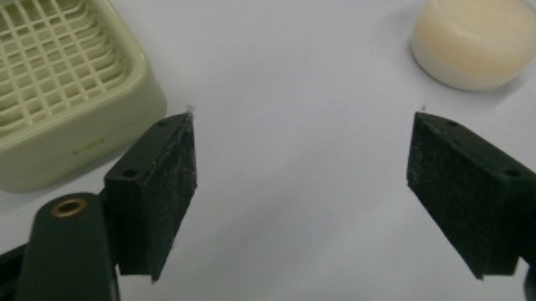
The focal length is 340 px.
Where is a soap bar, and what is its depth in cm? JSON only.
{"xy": [478, 34], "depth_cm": 17.8}
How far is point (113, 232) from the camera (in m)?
0.07
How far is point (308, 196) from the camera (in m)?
0.16
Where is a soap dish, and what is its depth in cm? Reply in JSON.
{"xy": [39, 70], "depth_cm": 17.3}
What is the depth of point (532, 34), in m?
0.18
